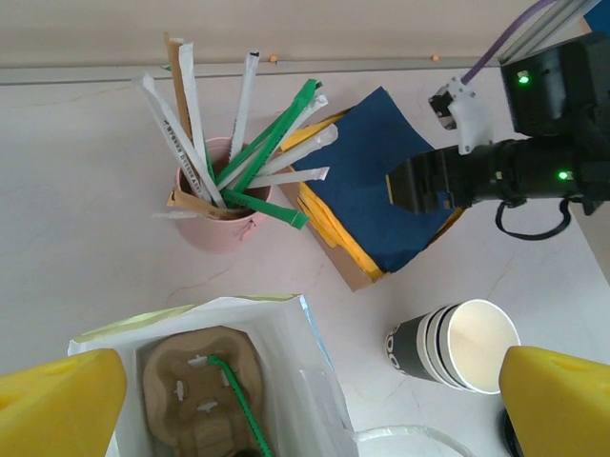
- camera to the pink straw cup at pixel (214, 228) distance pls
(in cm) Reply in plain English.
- It's roughly 37.3 centimeters from the lens.
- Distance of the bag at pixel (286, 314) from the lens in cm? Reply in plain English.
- Roughly 21.9 centimeters from the viewpoint.
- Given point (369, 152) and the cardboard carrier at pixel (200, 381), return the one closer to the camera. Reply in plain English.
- The cardboard carrier at pixel (200, 381) is nearer.
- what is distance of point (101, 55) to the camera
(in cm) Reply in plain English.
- Its depth is about 49.4 centimeters.
